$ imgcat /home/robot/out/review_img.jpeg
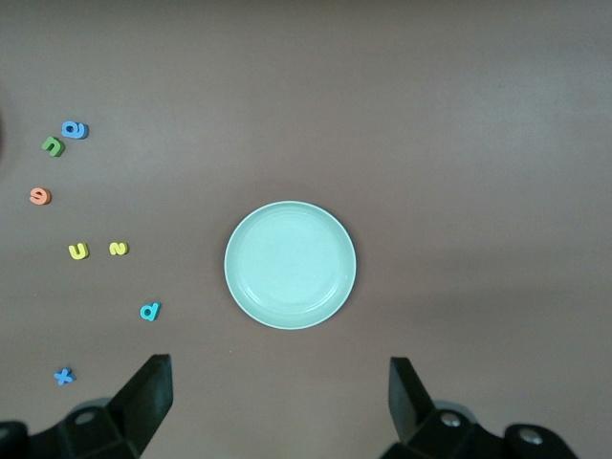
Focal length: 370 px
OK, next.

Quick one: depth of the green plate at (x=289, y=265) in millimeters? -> 576mm
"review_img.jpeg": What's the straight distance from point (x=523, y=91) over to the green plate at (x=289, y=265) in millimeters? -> 437mm
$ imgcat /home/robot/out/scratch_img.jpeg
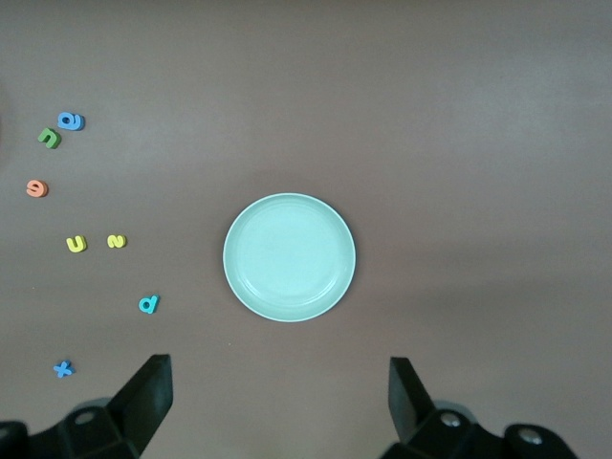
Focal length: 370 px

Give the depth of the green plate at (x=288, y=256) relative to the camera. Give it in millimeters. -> 574mm
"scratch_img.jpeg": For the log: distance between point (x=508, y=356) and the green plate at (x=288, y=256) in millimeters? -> 395mm
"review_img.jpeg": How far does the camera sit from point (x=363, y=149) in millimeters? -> 557mm
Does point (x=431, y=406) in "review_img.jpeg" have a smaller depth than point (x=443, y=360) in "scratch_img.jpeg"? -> Yes
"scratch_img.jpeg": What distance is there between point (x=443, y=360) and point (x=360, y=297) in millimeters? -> 176mm
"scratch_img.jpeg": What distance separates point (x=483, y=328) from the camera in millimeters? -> 594mm
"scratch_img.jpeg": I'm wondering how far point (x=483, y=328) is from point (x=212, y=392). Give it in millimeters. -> 458mm
